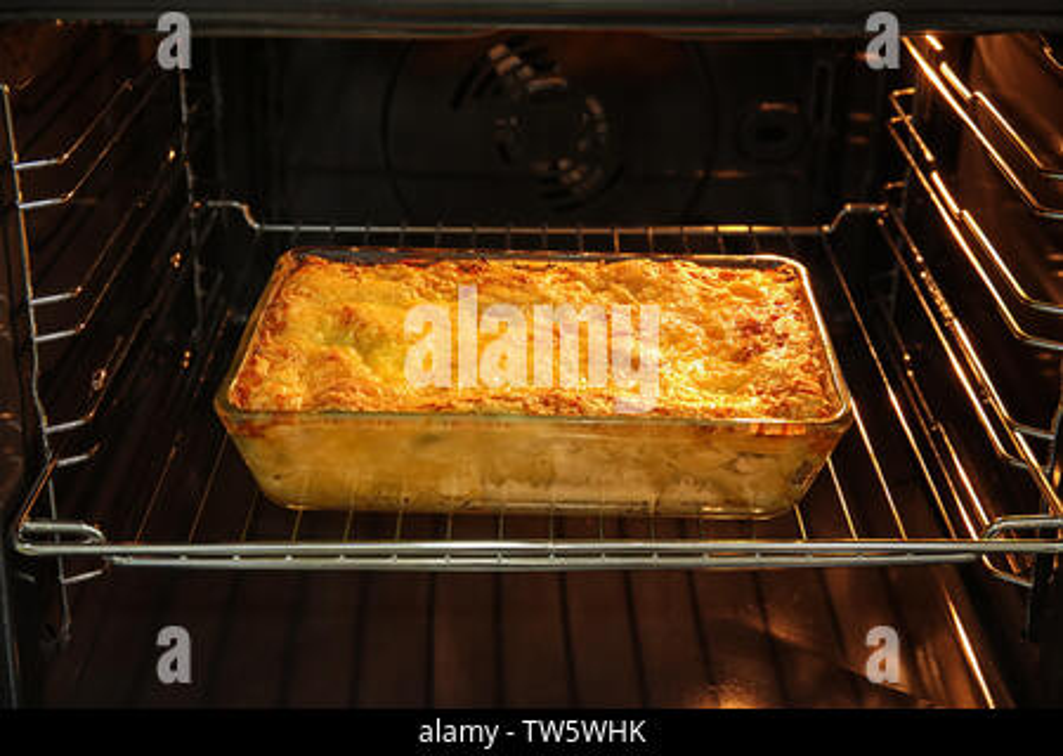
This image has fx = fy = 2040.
<question>Figure out the length of the circular fan cover. Use millimetres. Digits only.</question>
<answer>193</answer>
<question>Tell me: the rectangular baking dish at (532, 442) or the circular fan cover, which is nearer the camera?</question>
<answer>rectangular baking dish</answer>
<question>What's the end-to-end length of the oven vent grill in millimetres? Digits only.</question>
<answer>107</answer>
<question>Measure the rectangular baking dish at (532, 442) for me, longest side. Use millimetres. Digits only.</question>
<answer>305</answer>
<question>How far does the oven vent grill lie from the point of view of this shot in millimetres? Digits only.</question>
<answer>1190</answer>
